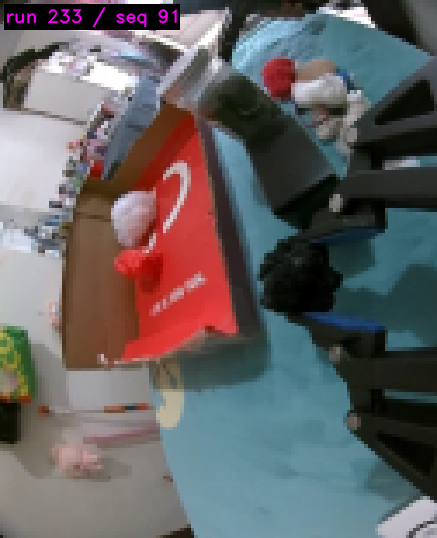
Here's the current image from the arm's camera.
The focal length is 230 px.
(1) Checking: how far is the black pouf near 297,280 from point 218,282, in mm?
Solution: roughly 140 millimeters
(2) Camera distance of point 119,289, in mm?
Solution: The depth is 379 millimeters.
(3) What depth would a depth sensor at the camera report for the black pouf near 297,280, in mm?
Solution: 97 millimeters from the camera.
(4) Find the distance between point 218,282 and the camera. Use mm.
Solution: 233 millimeters, roughly.
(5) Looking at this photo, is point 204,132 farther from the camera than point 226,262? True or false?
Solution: true
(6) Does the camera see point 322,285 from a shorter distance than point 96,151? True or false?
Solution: true
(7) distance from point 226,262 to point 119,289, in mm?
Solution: Around 275 millimeters, point to point.
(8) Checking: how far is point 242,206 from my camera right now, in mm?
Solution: It's about 229 millimeters away.
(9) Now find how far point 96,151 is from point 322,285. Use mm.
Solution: I'd say 1574 millimeters.
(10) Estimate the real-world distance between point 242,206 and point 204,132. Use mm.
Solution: About 129 millimeters apart.
